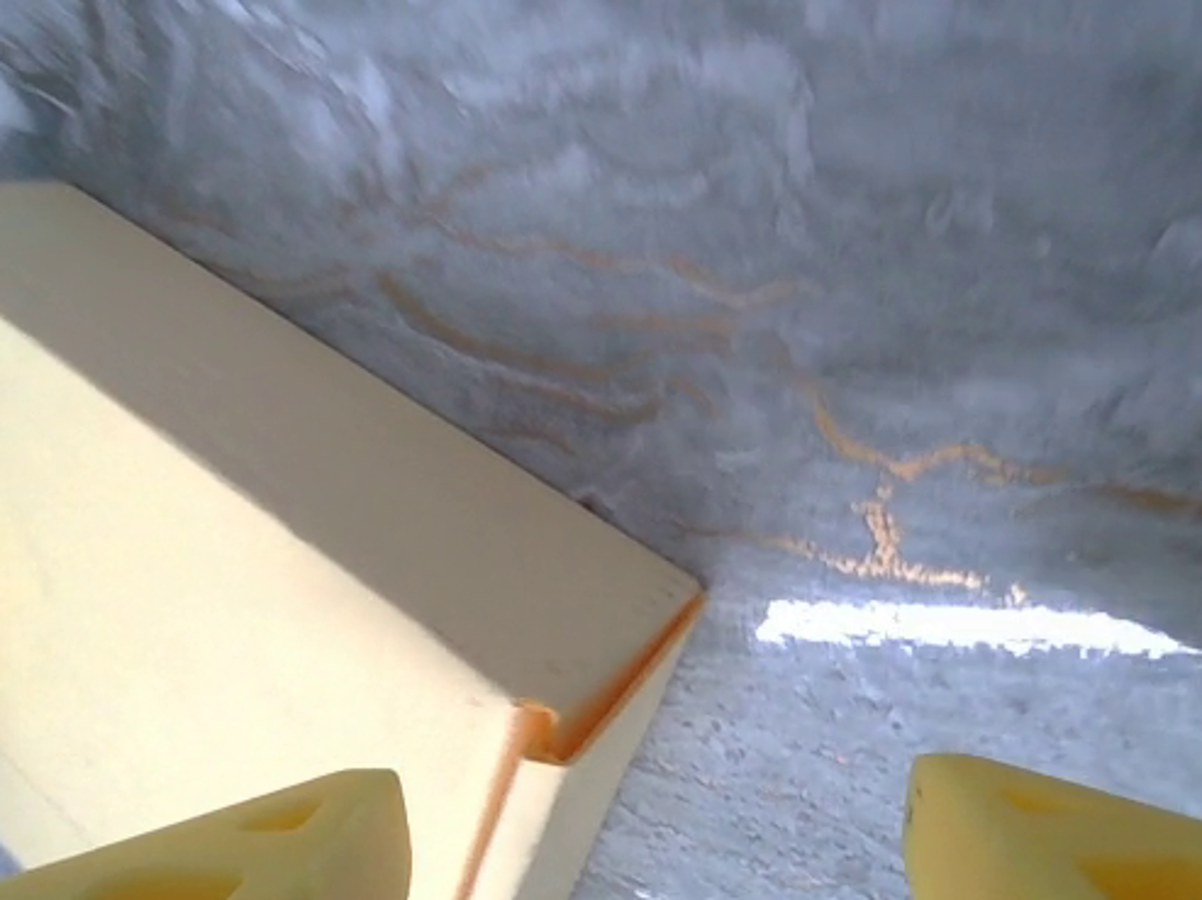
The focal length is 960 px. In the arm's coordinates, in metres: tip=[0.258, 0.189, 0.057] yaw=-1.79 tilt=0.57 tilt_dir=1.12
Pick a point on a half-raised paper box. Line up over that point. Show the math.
Half-raised paper box: pixel (227, 576)
Spot straight below the gripper: (825, 615)
Offset right in the image ≈ -0.068 m
Offset up in the image ≈ 0.007 m
Image right, in the arm's axes = (cos(yaw), sin(yaw)) = (cos(-1.79), sin(-1.79)) = (-0.217, -0.976)
Image up, in the arm's axes = (-sin(yaw), cos(yaw)) = (0.976, -0.217)
Move = offset right · image right + offset up · image up = -0.068 · (-0.217, -0.976) + 0.007 · (0.976, -0.217) = (0.022, 0.065) m
Target = tip + move = (0.258, 0.189) + (0.022, 0.065) = (0.280, 0.254) m
Length of the move = √(0.022² + 0.065²) = 0.069 m
Lined up to begin with (within 0.02 m)? 0.069 ≥ 0.02, so no
